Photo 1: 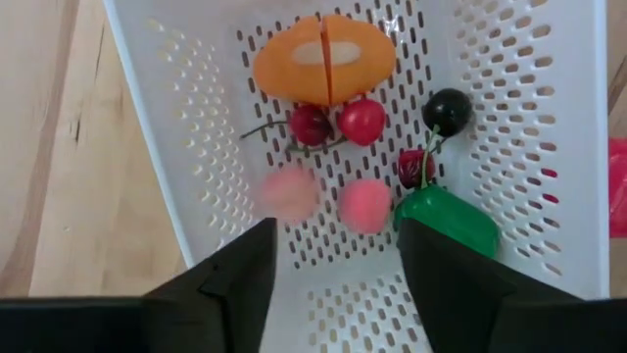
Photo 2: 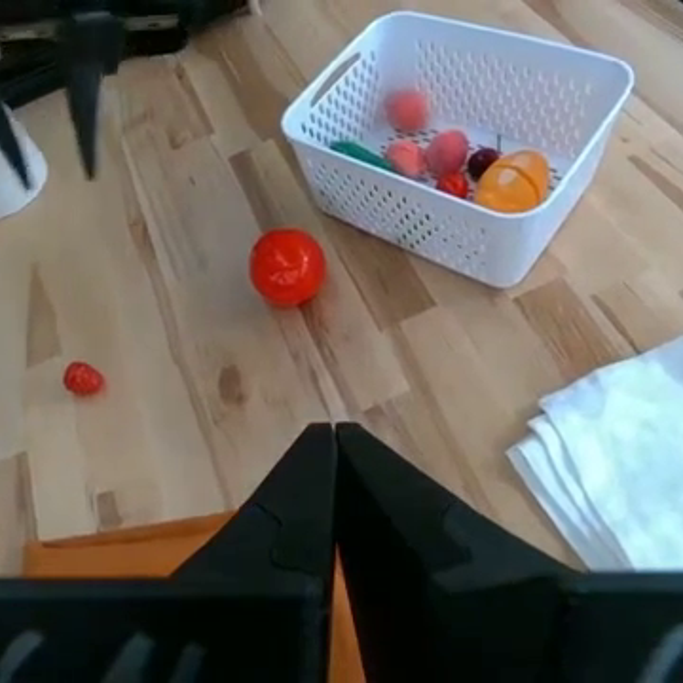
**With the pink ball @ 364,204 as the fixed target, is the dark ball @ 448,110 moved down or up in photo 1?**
Down.

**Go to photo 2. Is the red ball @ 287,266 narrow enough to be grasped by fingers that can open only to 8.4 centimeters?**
Yes.

